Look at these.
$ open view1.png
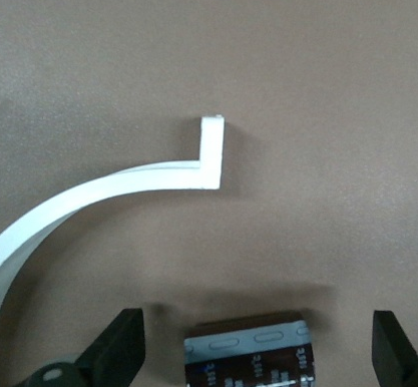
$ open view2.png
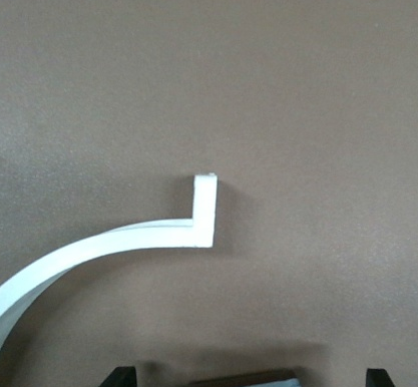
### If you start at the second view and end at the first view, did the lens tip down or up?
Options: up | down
down

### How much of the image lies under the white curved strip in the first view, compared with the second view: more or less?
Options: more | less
more

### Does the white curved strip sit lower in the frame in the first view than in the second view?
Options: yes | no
no

